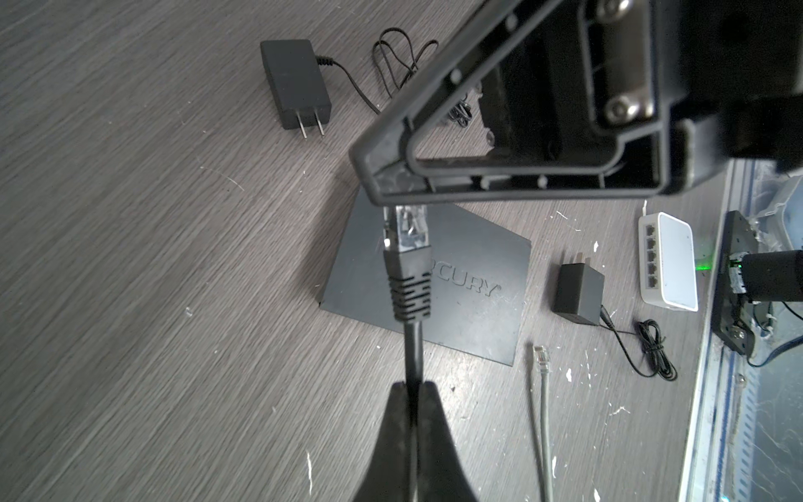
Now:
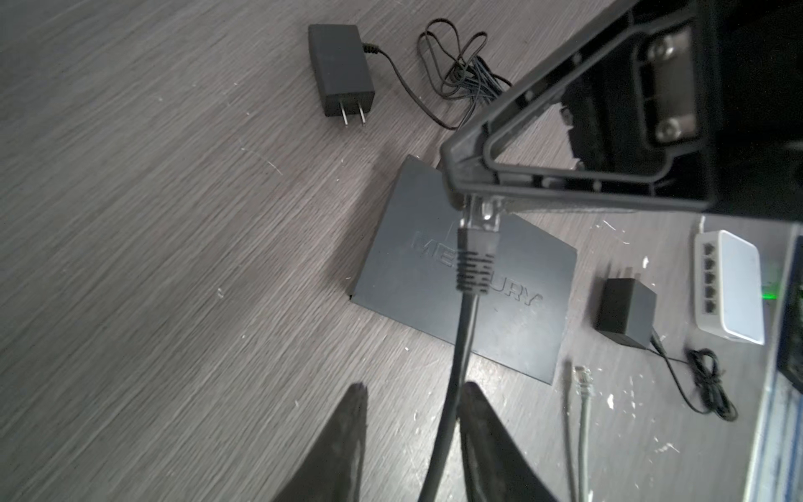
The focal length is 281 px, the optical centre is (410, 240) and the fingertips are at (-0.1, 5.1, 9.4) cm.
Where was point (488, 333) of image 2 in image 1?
[452, 326]
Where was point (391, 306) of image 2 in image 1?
[359, 309]
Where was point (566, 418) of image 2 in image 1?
[529, 394]
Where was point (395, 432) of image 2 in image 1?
[371, 425]
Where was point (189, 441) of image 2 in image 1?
[167, 458]
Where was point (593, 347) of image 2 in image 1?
[551, 327]
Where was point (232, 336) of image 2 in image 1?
[204, 352]
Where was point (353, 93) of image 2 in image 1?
[309, 107]
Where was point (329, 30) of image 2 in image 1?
[281, 46]
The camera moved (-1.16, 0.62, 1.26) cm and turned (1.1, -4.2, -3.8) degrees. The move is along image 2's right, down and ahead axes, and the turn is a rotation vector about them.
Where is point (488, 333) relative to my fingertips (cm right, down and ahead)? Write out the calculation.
Same point in image 1: (452, 326)
Lens distortion: small
With the camera's turn undone = (452, 326) rotated by (-1.1, 4.2, 3.8) degrees = (468, 336)
Disparity in x = 468 - 488 = -20 px
Pixels from centre = 468 - 410 = 58 px
Depth = (focal length * move right - pixels from centre * move ahead) / disparity = (281 * (-1.16) - 58 * 1.26) / (-20) = (-325.96 - 73.08) / (-20) = -399.04 / (-20) = 20.0 cm
Right of the camera: about 5.5 cm
Down from the camera: about 6.2 cm
Offset = (right, down, depth) - fingertips = (5.5, 6.2, 20.0) - (-0.1, 5.1, 9.4) = (5.6, 1.1, 10.6) cm
If I closed now, would that point be between the fingertips? no
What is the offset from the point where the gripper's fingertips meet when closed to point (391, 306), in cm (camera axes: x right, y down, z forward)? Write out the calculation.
Same point in image 1: (359, 309)
Lens distortion: small
With the camera's turn undone = (359, 309) rotated by (-1.1, 4.2, 3.8) degrees = (375, 311)
Disparity in x = 375 - 391 = -16 px
Pixels from centre = 375 - 410 = -35 px
Depth = (focal length * move right - pixels from centre * move ahead) / disparity = (281 * (-1.16) - (-35) * 1.26) / (-16) = (-325.96 - (-44.1)) / (-16) = -281.86 / (-16) = 17.6 cm
Right of the camera: about -1.2 cm
Down from the camera: about 3.8 cm
Offset = (right, down, depth) - fingertips = (-1.2, 3.8, 17.6) - (-0.1, 5.1, 9.4) = (-1.1, -1.3, 8.2) cm
If I closed now, would that point be between the fingertips? no
